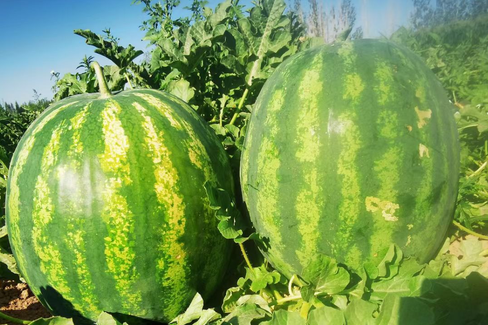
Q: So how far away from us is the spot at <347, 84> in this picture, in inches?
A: 24.6
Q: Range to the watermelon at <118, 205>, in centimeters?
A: 63.2
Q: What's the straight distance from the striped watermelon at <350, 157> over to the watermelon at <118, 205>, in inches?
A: 10.7
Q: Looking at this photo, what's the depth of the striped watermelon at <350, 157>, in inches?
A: 24.1
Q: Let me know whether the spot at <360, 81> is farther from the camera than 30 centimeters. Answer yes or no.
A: yes
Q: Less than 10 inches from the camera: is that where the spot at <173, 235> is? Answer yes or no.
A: no
